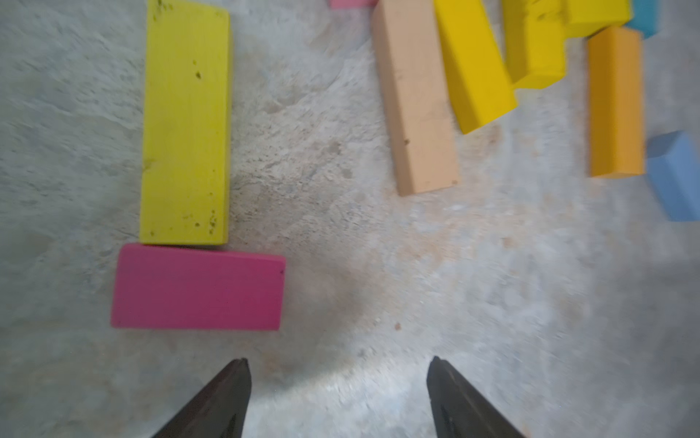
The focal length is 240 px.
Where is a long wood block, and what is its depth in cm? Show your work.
Location: (417, 98)
Edges: (383, 99), (446, 89)
Apparent size = sqrt((446 - 383)**2 + (99 - 89)**2) = 64 px
Physical size ~ 3.1 cm
Depth = focal length * physical size / apparent size = 240 * 3.1 / 64 = 11.6 cm
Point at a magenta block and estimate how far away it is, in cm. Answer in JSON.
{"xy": [196, 287], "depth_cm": 9.0}
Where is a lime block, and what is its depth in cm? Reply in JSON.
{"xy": [186, 122], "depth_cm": 9.0}
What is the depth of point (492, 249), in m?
0.142
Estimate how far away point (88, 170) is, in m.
0.091
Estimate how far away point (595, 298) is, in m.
0.165
